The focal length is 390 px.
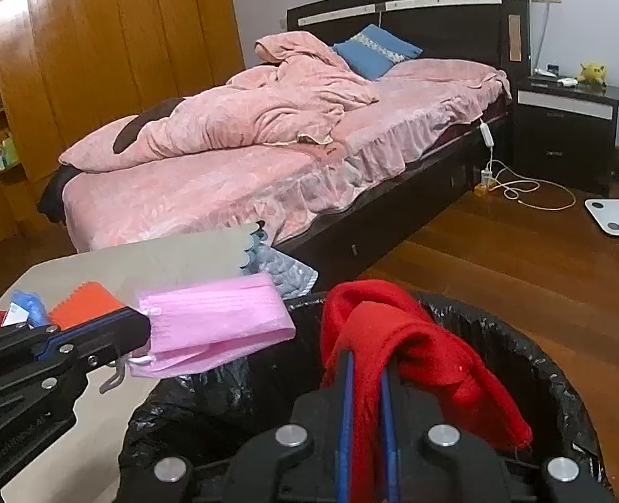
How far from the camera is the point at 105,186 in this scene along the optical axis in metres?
1.23

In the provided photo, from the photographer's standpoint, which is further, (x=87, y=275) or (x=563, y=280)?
(x=563, y=280)

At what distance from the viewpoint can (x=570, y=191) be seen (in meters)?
1.43

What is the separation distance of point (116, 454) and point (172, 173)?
99.4 centimetres

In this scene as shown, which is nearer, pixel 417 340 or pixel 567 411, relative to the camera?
pixel 417 340

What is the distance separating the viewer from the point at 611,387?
0.67 m

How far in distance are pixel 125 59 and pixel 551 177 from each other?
3286 mm

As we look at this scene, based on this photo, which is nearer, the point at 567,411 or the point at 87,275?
the point at 567,411

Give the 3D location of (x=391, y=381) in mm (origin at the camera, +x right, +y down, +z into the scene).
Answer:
(22, 35, 99)

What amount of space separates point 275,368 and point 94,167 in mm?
1574

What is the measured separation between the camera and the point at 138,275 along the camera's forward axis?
0.55 meters

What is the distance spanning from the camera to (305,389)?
0.38 m

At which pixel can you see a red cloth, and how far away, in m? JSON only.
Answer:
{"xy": [427, 352], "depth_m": 0.113}

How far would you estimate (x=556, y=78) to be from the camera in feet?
4.76

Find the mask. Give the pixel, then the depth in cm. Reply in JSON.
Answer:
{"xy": [218, 324], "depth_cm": 18.6}

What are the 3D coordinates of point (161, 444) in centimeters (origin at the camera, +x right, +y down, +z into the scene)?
(-12.2, 14.8, 26.3)

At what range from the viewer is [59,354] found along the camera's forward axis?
133 mm

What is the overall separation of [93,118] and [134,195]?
7.819 feet

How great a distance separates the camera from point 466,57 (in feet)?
5.99
